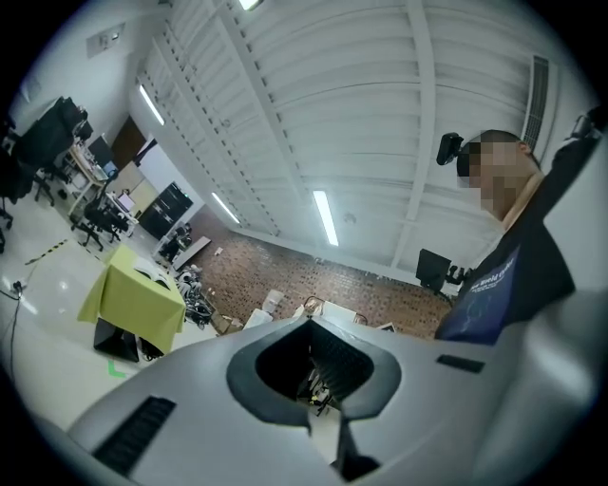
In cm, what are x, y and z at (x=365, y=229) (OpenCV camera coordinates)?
(104.8, -28.8, 248.2)

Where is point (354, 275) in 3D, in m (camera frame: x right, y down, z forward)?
(0.967, 0.627, 2.808)

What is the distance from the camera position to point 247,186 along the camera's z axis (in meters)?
3.049

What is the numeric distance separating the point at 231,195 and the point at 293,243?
2336 mm

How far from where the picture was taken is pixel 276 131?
157.6 cm

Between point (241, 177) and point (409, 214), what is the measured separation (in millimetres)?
3253

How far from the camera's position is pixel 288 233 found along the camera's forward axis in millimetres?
4119

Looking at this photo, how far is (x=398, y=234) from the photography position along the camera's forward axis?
7.191 feet

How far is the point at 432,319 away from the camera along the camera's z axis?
6.074ft

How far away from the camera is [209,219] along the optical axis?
648.1 centimetres

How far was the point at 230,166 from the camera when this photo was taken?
8.434 ft

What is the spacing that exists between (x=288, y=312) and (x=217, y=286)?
2.434m

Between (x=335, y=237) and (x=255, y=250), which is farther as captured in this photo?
(x=255, y=250)

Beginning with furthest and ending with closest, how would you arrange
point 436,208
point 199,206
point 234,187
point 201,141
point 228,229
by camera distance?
point 199,206 > point 228,229 > point 234,187 > point 201,141 > point 436,208

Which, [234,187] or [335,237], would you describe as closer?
[335,237]

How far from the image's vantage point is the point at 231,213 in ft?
12.720

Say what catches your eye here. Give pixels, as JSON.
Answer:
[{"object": "table", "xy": [134, 303]}]

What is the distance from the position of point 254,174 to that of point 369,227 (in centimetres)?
247.1
